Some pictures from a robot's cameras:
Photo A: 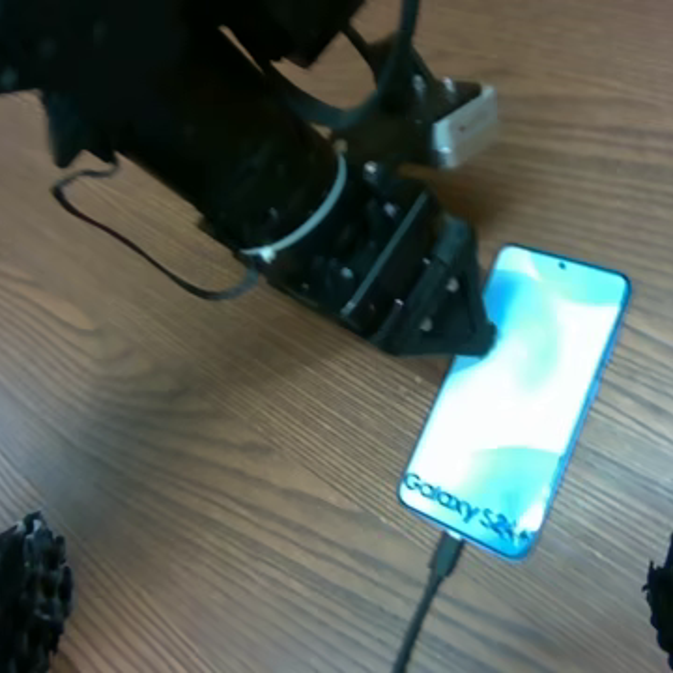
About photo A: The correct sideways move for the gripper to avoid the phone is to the left.
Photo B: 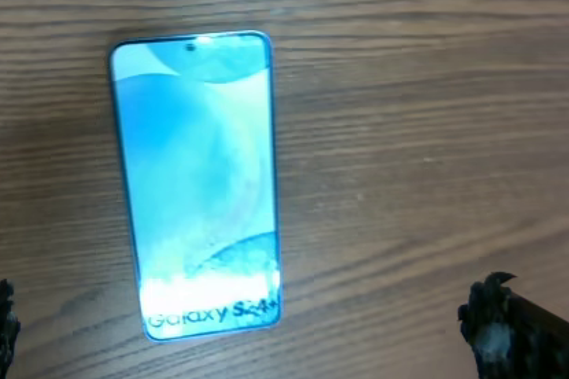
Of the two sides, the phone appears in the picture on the left.
